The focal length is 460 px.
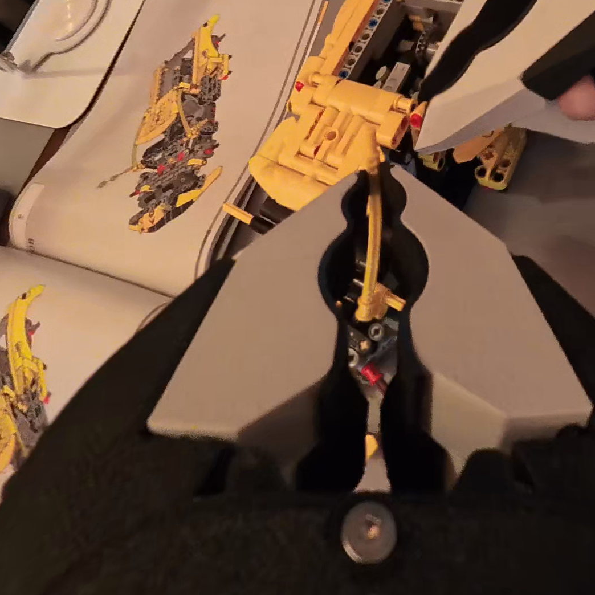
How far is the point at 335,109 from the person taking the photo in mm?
191

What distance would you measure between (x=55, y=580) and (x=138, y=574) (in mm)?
11

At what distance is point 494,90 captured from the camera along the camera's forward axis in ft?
0.412

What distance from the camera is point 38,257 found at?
34.8cm

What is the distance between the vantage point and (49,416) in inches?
11.68

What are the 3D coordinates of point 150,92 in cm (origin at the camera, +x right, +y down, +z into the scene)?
(-11.3, -16.4, 36.3)

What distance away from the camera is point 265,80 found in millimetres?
304

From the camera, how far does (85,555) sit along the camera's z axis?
0.062 meters

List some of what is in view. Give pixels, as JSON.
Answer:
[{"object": "thin curved yellow rod", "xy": [374, 234]}]

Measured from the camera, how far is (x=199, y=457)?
6.9 centimetres

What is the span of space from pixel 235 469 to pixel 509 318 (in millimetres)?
49

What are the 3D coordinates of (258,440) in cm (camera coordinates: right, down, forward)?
(-0.4, 1.8, 7.0)

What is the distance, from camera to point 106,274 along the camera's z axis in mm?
325
